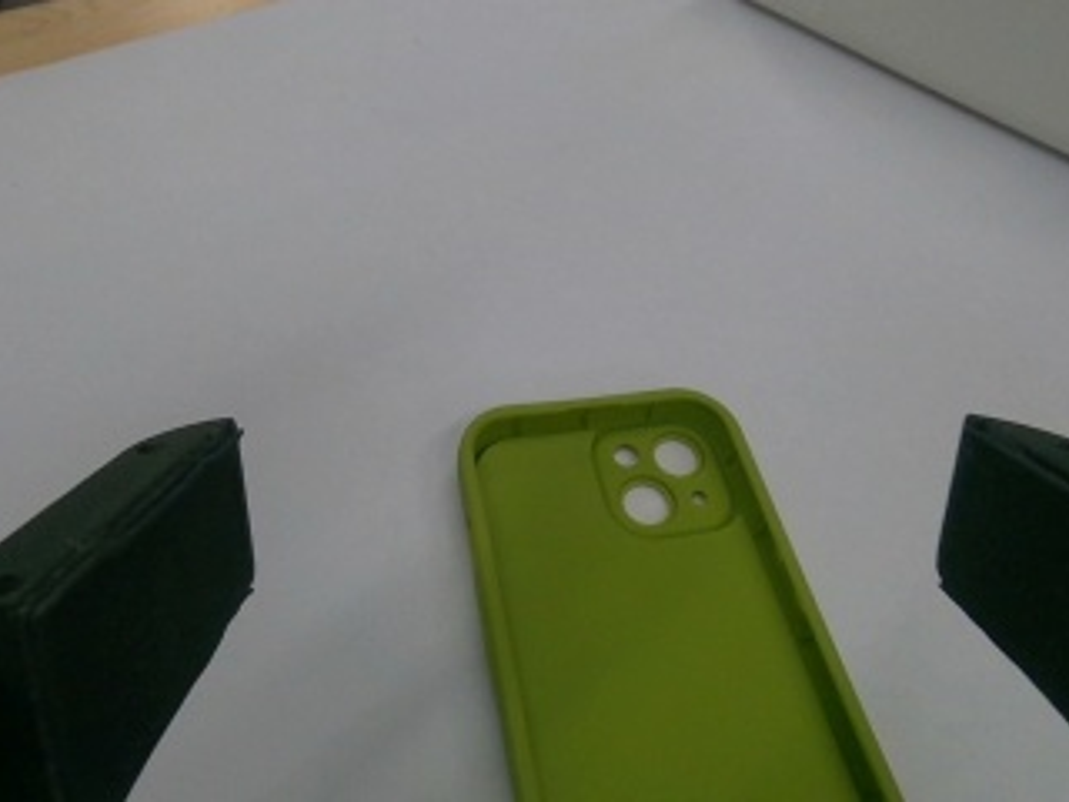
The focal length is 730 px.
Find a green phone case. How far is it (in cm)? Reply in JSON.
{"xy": [663, 616], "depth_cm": 17.2}
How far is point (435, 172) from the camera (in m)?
0.270
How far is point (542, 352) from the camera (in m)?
0.221
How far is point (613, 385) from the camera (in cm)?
21.5
